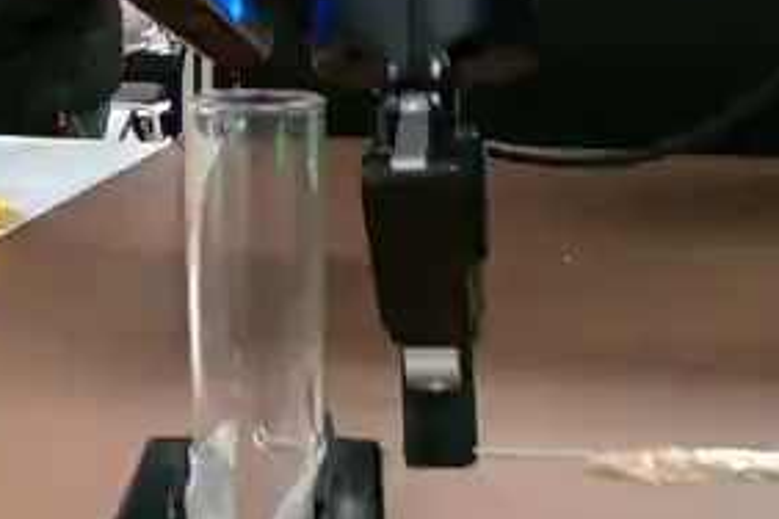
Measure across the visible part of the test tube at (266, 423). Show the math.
Real size ≈ 1.9 cm
Opposite edges: (194, 423), (324, 423)
Size in pixels = 324 − 194 = 130 px
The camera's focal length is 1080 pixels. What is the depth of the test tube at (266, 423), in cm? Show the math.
Distance from the camera = focal length × real size / size in pixels = 1080 × 1.9 / 130 = 15.8 cm
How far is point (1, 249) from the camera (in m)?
0.766
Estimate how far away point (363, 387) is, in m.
0.523
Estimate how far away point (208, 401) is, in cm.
15.2
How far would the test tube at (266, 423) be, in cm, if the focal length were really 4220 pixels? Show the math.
Distance from the camera = focal length × real size / size in pixels = 4220 × 1.9 / 130 = 61.7 cm
